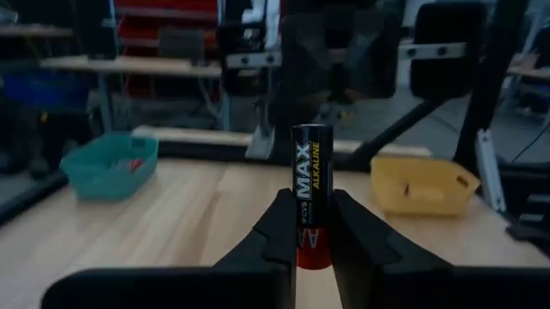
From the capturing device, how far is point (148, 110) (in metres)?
3.558

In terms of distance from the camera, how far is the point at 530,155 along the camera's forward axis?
2.866 metres

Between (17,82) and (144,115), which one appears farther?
(144,115)

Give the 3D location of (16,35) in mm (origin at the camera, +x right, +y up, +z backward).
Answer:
(-2586, 1191, -3011)

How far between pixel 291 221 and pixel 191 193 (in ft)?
1.478

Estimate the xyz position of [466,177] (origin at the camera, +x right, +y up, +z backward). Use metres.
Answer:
(0.318, -0.038, -0.481)

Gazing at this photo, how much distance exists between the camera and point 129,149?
584 mm

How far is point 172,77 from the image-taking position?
10.253 ft

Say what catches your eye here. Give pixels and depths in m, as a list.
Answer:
- black battery [311, 183]: 0.097 m

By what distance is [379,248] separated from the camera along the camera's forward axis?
0.209 feet

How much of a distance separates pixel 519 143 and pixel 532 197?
135.54 inches

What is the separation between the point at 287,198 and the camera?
0.314 ft

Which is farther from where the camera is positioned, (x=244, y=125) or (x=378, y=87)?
(x=244, y=125)

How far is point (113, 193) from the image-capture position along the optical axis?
18.15 inches

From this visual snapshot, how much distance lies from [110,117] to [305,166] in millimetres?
3381

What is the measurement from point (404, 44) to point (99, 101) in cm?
344.1

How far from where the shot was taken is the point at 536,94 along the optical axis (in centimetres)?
407.3

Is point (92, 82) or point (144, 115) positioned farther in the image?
point (144, 115)
